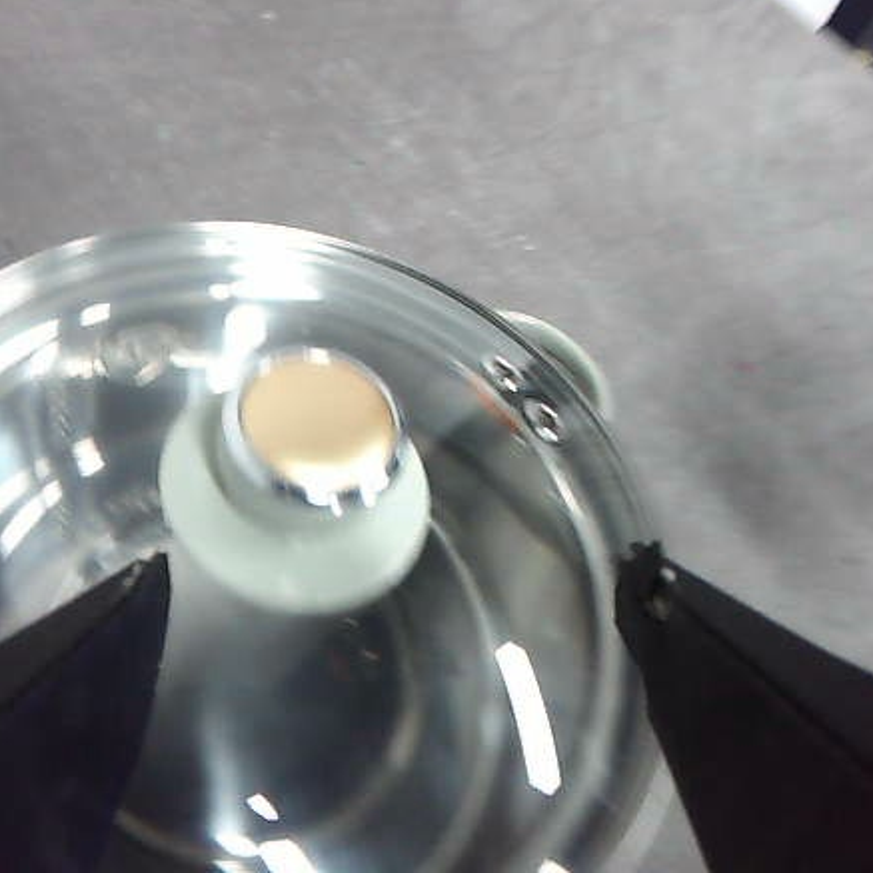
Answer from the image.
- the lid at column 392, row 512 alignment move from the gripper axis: left: 0.001 m, down: 0.040 m
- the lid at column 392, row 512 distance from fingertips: 0.103 m
